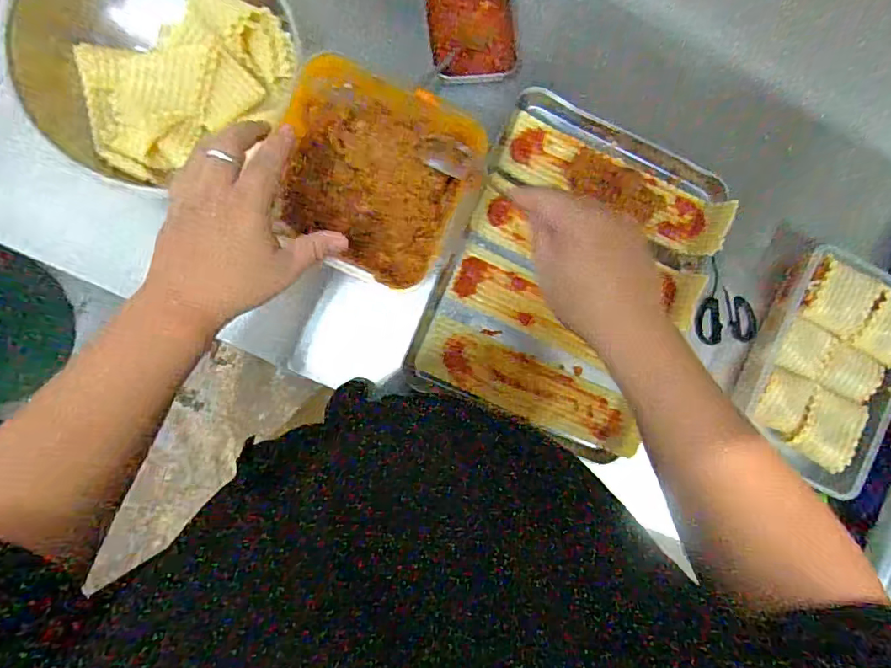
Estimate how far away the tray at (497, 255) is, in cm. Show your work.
Opposite edges: (634, 134), (513, 416)
True span ≈ 39.1 cm
Span in pixels = sqrt((634 - 513)^2 + (416 - 134)^2) = 307 px
Focal length ≈ 510 px
Distance from the camera = focal length * true span / span in pixels = 510 * 39.1 / 307 = 65.0 cm
